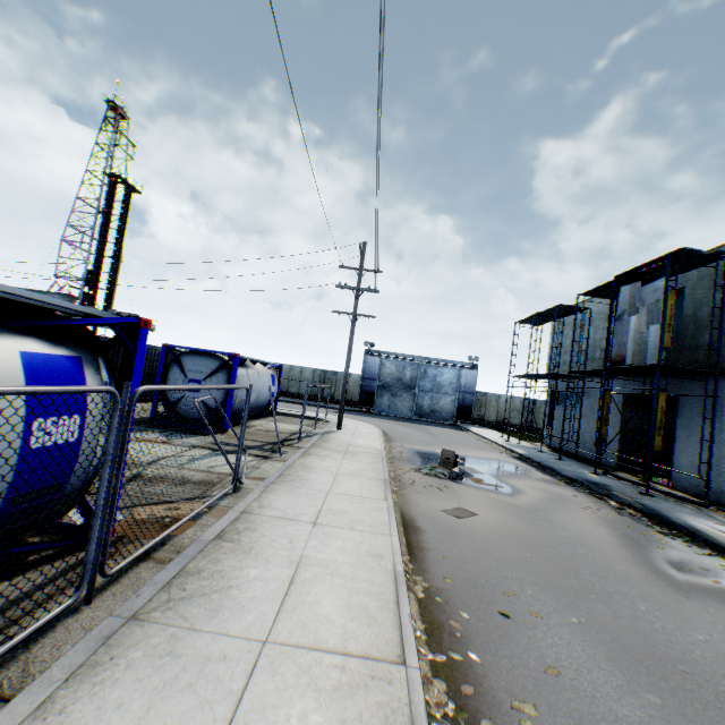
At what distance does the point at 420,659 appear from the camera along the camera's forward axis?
3688mm

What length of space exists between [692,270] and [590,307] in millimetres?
7372

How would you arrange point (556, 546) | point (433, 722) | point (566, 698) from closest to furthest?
point (433, 722)
point (566, 698)
point (556, 546)

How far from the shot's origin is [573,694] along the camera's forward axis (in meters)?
3.58

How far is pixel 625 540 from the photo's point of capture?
837 centimetres

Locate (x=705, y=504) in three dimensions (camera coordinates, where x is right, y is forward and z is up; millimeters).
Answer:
(11174, 11820, -4636)

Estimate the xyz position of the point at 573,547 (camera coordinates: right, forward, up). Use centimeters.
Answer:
(437, 749, -383)

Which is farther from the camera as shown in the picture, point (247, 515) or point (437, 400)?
point (437, 400)

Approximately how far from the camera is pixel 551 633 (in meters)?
4.50

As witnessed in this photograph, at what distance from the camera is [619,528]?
9258mm

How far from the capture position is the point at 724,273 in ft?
43.9

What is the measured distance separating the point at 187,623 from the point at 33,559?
2242 millimetres

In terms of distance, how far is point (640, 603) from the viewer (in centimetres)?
558

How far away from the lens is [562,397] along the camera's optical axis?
1006 inches

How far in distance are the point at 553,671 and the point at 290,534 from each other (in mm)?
3774

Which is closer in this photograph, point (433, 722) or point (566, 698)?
point (433, 722)

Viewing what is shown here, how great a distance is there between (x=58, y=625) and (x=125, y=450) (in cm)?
157

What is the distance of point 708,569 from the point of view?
289 inches

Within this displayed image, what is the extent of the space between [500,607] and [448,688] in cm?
183

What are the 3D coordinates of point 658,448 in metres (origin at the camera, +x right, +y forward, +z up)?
(10.68, 13.07, -3.08)

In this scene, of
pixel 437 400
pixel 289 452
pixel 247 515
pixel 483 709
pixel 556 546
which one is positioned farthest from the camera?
pixel 437 400

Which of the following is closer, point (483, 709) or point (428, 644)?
point (483, 709)

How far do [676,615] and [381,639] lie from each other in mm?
4850
